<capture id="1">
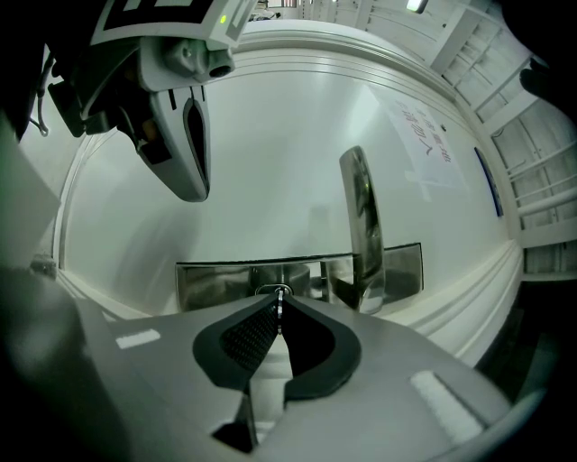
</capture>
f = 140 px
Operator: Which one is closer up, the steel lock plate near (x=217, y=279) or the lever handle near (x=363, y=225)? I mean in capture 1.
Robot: The lever handle
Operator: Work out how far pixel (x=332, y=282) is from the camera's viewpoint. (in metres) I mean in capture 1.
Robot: 0.128 metres
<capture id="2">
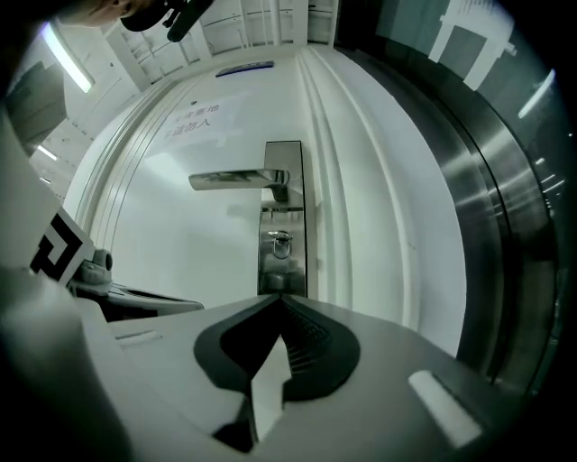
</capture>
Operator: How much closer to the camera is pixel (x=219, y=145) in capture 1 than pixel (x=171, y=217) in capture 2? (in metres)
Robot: 0.044 metres
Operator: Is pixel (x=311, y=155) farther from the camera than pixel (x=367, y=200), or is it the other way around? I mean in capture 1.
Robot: Pixel (x=311, y=155)
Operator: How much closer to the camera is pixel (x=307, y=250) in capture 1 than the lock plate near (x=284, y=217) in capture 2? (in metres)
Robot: 0.045 metres
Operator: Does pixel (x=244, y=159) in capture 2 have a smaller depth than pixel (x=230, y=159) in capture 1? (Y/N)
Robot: N
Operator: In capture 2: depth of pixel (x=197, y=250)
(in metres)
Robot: 0.200 metres
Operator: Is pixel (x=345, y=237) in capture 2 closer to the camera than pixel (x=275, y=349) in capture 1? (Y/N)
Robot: N
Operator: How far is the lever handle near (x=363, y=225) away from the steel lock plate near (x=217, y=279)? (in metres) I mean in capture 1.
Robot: 0.148 metres
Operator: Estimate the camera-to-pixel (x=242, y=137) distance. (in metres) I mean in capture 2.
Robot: 0.259 metres
